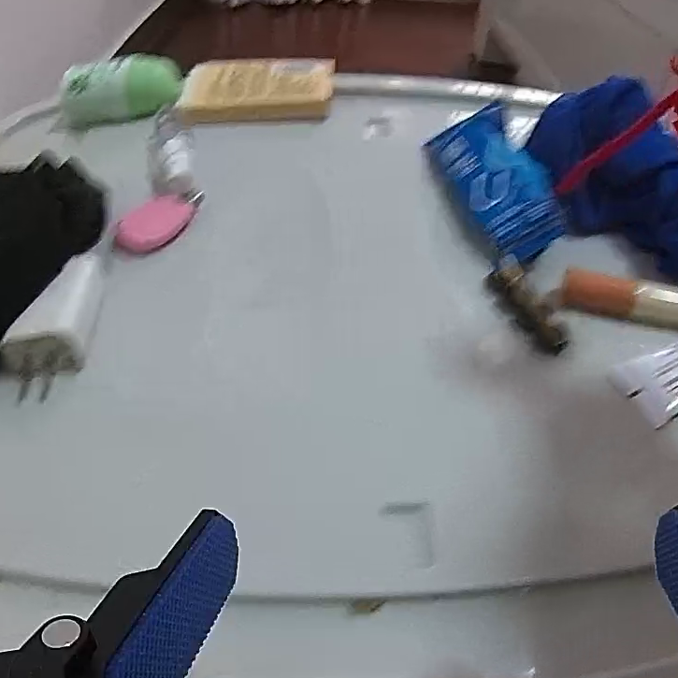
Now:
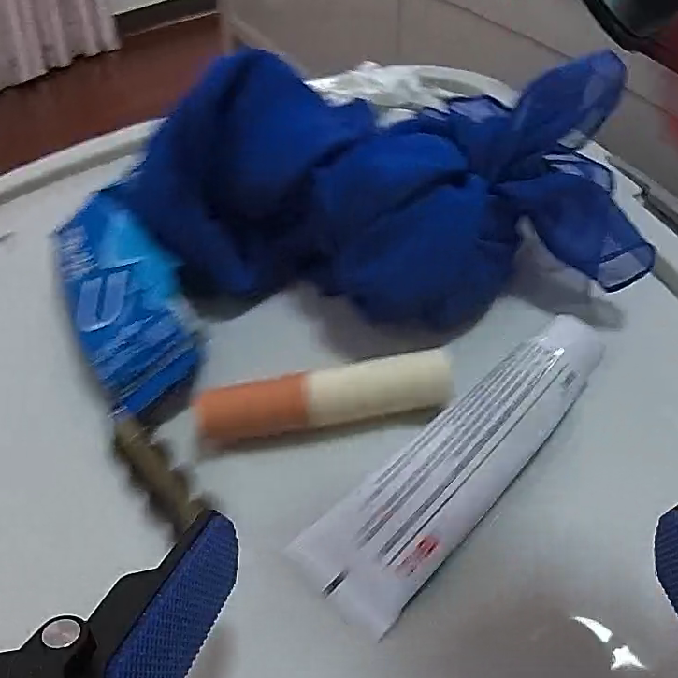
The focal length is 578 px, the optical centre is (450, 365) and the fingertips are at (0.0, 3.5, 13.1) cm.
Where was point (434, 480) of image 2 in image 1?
out of view
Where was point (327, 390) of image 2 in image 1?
[646, 297]
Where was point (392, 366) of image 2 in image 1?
out of view
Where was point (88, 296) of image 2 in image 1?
[477, 184]
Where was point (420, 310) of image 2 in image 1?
out of view
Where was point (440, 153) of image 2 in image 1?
out of view
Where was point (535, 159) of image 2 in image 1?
out of view
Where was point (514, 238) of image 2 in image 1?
out of view
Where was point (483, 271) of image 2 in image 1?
out of view
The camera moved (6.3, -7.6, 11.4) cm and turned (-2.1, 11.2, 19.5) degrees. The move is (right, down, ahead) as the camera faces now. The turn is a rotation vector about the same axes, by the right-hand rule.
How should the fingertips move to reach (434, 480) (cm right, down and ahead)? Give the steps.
In image 1: out of view, so can't triangulate
Depth by eye ~ 16.9 cm
Right of the camera = (x - centre x) * depth / focal length = (434 - 450) * 16.9 / 578 = -0.5 cm
Down from the camera = (y - centre y) * depth / focal length = (480 - 365) * 16.9 / 578 = 3.4 cm
From the fingertips = (right, down, depth) - fingertips = (-0.5, 3.4, 16.9) - (0.0, 3.5, 13.1) = (-0.5, -0.1, 3.8) cm
Would closing now pinch that exact spot? no
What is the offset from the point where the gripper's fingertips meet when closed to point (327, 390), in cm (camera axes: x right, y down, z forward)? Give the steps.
In image 1: (646, 297)
Lens distortion: too large to triangulate
Depth by eye ~ 17.6 cm
Right of the camera = (x - centre x) * depth / focal length = (327 - 450) * 17.6 / 578 = -3.7 cm
Down from the camera = (y - centre y) * depth / focal length = (390 - 365) * 17.6 / 578 = 0.8 cm
From the fingertips = (right, down, depth) - fingertips = (-3.7, 0.8, 17.6) - (0.0, 3.5, 13.1) = (-3.7, -2.7, 4.5) cm
Would closing now pinch that exact spot? no
